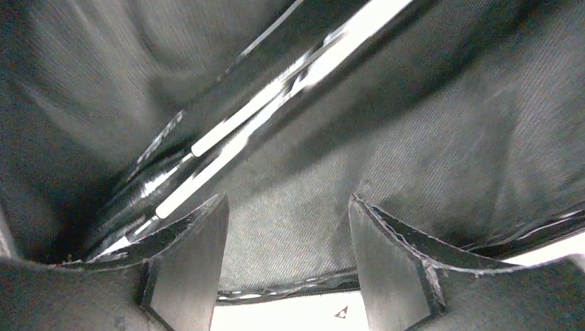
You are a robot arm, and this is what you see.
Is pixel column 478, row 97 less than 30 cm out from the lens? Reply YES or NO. YES
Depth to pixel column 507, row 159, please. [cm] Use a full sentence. Seen from the camera, pixel column 507, row 159 lies at a depth of 16.3 cm.
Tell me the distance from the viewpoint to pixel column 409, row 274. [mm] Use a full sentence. The camera is separated from pixel column 409, row 274 by 73 mm.
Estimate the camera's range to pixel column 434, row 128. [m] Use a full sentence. The distance from the camera to pixel column 434, row 128 is 0.177 m.
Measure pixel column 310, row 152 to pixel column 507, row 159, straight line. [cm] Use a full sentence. The Euclidean distance from pixel column 310, row 152 to pixel column 507, row 159 measures 11.1 cm.
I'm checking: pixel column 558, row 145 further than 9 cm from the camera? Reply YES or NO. YES
